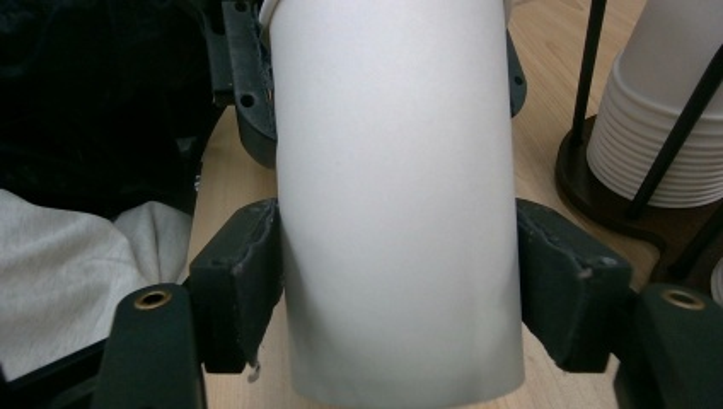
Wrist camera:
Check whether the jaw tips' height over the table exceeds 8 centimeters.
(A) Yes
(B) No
(A) Yes
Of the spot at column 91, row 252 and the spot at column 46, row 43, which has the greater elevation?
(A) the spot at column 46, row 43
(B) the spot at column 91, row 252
(A) the spot at column 46, row 43
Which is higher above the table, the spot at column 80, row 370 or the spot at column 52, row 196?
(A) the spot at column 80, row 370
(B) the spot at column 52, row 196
(B) the spot at column 52, row 196
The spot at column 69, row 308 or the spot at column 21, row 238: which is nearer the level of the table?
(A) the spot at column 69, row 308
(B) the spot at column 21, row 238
(A) the spot at column 69, row 308
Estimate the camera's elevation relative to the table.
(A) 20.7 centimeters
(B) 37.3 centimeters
(A) 20.7 centimeters
